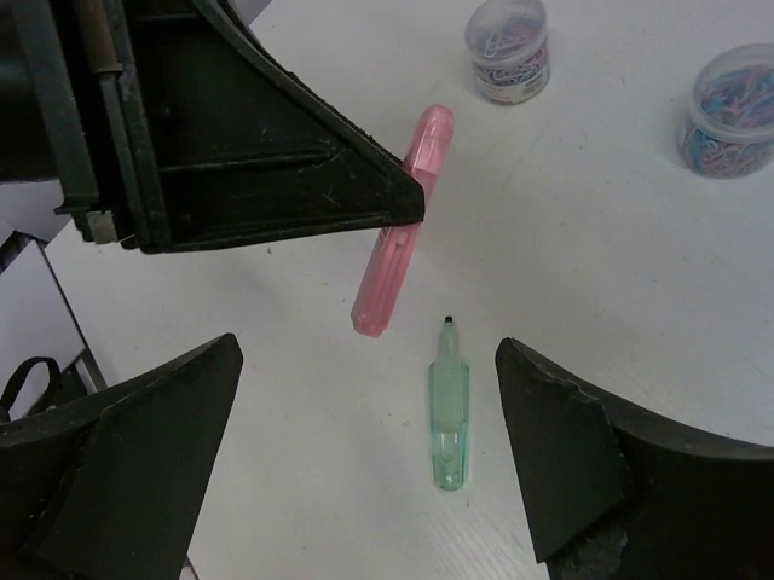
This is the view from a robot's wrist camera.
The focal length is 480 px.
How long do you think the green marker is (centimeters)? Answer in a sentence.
End to end, the green marker spans about 11.6 cm.
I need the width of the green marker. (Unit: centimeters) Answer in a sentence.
The physical width of the green marker comes out to 2.4 cm.
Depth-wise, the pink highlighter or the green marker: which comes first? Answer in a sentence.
Of the pink highlighter and the green marker, nearest the camera position is the pink highlighter.
